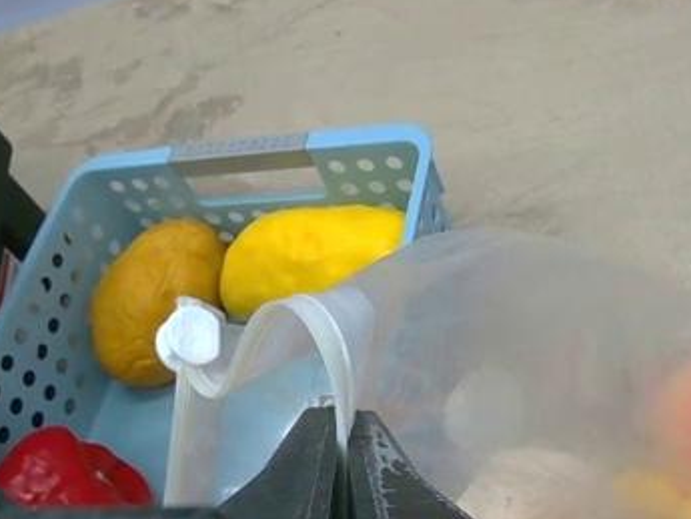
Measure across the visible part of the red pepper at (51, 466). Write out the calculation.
Actual size ≈ 5.7 cm
Edge pixels: (1, 466), (129, 466)
Size in pixels = 129 − 1 = 128 px
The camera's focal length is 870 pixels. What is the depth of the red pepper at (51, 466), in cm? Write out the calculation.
Depth = focal length × actual size ÷ size in pixels = 870 × 5.7 ÷ 128 = 38.7 cm
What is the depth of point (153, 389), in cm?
45.7
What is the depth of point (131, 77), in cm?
66.2
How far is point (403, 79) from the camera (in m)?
0.540
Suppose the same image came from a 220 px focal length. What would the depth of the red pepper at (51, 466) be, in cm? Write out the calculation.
Depth = focal length × actual size ÷ size in pixels = 220 × 5.7 ÷ 128 = 9.8 cm
